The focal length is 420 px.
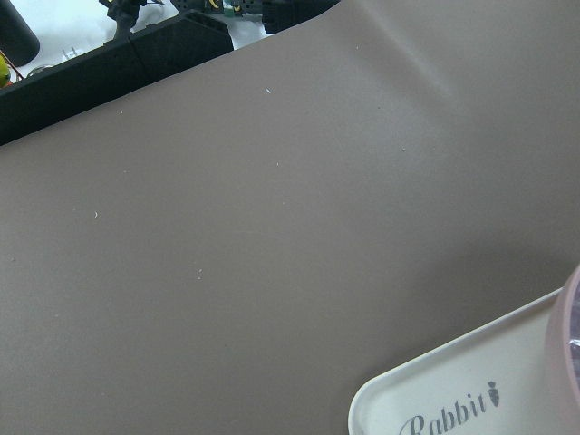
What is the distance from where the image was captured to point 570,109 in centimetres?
42.3

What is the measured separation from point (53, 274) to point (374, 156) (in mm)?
321

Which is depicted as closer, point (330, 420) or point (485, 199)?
point (330, 420)

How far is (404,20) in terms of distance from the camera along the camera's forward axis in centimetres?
49.5

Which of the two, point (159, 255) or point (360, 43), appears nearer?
point (159, 255)

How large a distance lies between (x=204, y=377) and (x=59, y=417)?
0.117m

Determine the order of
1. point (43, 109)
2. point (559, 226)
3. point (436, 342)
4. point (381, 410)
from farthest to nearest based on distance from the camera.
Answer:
1. point (43, 109)
2. point (559, 226)
3. point (436, 342)
4. point (381, 410)

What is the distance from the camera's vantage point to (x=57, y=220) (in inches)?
16.10

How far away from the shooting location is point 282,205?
0.399 metres

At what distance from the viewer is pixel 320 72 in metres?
0.468

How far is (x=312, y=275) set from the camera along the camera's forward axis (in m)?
0.367

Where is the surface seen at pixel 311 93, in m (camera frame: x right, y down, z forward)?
(0.023, -0.136, 0.456)

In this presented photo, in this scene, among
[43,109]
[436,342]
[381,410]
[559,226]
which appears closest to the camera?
[381,410]

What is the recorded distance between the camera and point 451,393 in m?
0.315

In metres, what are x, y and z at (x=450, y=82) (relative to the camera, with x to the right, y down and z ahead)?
(0.171, -0.147, 0.449)

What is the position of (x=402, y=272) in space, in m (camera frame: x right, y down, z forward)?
(0.096, 0.045, 0.361)

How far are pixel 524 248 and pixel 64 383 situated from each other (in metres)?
0.400

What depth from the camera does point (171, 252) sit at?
1.264ft

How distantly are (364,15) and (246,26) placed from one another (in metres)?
0.201

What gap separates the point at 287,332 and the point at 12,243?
0.278 m

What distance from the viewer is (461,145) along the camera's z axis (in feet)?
1.356

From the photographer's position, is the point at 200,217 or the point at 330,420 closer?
the point at 330,420

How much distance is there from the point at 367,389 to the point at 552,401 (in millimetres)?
136
